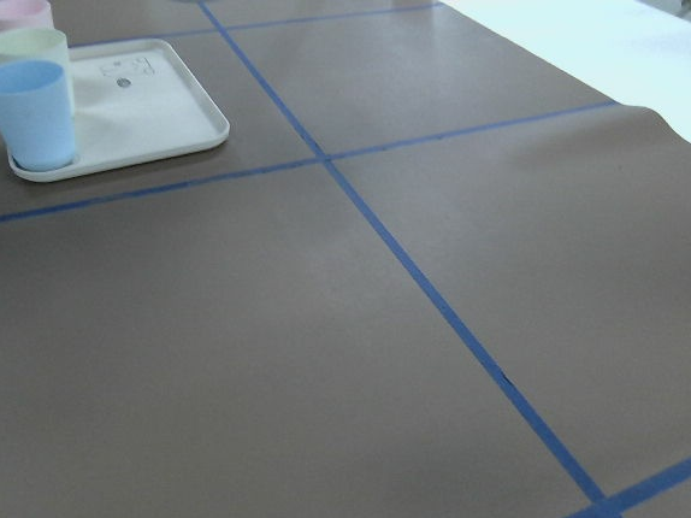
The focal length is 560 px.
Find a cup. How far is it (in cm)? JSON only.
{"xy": [23, 93], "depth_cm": 47.5}
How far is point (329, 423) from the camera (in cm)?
34.5
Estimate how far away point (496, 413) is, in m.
0.353
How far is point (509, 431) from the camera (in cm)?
34.3
